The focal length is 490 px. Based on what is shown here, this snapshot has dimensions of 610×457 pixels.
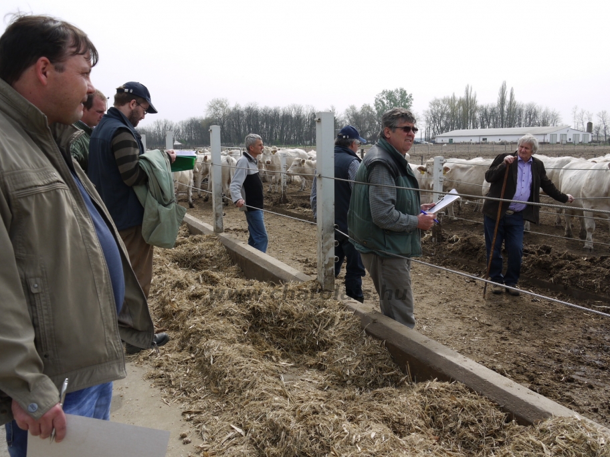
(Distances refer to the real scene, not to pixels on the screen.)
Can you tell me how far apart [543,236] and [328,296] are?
6.99 meters

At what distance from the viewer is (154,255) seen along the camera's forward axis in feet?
19.4

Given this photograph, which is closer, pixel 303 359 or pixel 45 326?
pixel 45 326

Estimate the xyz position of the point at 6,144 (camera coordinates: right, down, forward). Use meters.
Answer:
(-0.76, -0.21, 1.25)

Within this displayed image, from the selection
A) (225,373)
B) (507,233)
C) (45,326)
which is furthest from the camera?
(507,233)

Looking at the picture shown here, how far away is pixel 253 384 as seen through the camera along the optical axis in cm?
289

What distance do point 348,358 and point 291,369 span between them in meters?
0.40

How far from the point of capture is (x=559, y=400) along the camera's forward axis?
3.42 m

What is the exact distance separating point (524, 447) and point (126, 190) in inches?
115

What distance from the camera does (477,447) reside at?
2.34m

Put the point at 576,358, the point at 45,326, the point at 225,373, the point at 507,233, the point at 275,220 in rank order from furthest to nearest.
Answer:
the point at 275,220 → the point at 507,233 → the point at 576,358 → the point at 225,373 → the point at 45,326

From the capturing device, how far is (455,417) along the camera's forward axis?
2486 mm

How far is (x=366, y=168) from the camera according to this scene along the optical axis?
341 centimetres

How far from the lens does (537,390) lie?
11.7 ft

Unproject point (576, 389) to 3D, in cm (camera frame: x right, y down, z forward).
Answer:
(203, 120, 362)

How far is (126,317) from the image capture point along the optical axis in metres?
1.72

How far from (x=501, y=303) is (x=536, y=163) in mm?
1726

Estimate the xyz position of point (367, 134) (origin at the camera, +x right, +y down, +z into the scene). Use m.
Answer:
(6.10, -9.16, 47.22)

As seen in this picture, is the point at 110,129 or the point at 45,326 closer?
the point at 45,326

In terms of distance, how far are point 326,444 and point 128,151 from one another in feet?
7.54

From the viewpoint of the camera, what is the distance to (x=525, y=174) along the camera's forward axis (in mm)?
5763

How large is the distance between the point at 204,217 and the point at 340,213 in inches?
284
